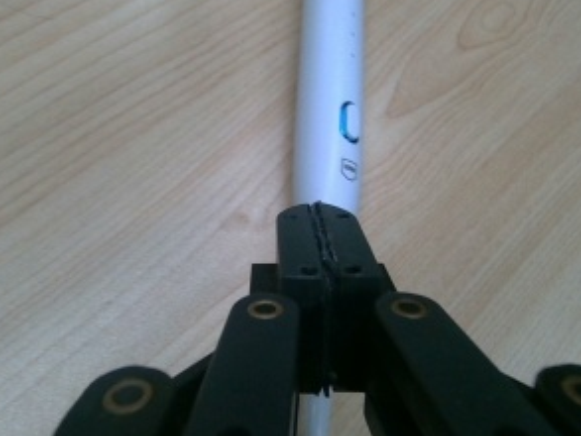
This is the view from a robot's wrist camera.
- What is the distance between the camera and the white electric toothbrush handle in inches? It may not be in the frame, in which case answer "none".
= 6.0
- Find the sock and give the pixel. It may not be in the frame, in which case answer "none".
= none
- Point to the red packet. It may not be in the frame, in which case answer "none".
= none
